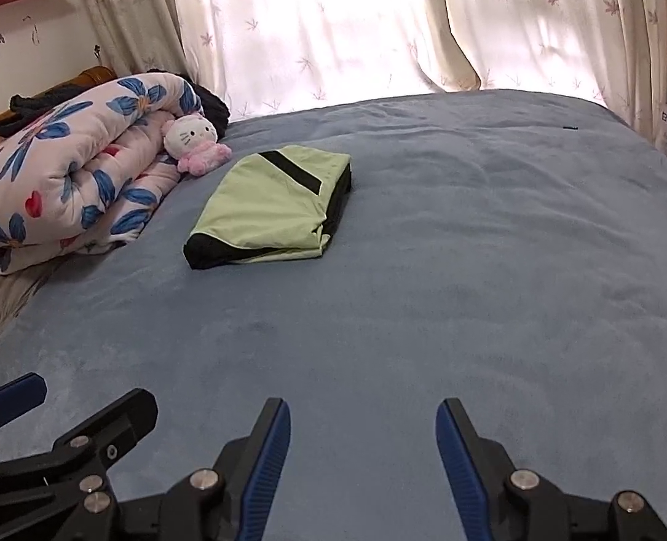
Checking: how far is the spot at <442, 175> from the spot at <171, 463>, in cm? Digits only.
68.6
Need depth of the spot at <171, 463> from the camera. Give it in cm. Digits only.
34.4
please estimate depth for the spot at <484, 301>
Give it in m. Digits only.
0.445
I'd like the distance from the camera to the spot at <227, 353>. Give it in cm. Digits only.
46.9
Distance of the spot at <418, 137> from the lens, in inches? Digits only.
35.3
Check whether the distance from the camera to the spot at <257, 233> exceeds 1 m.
nope
